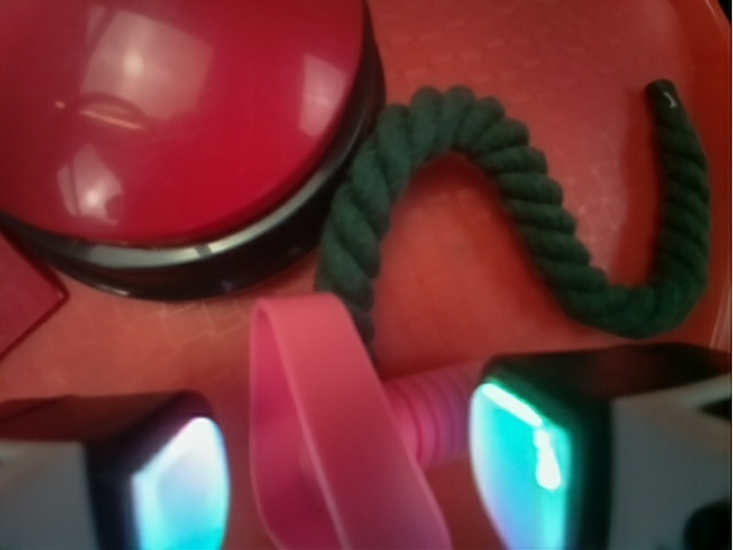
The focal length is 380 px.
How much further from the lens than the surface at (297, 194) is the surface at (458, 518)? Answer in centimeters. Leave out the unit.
2.5

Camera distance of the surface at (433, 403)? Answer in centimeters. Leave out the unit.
6.9

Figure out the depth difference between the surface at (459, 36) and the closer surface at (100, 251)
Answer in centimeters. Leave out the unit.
3.6

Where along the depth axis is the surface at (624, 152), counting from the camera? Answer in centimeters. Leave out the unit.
10.1

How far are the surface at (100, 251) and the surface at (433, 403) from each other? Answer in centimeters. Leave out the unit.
6.4

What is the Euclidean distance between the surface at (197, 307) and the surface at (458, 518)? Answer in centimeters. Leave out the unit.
8.0

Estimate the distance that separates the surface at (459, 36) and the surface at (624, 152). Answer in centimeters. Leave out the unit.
5.7

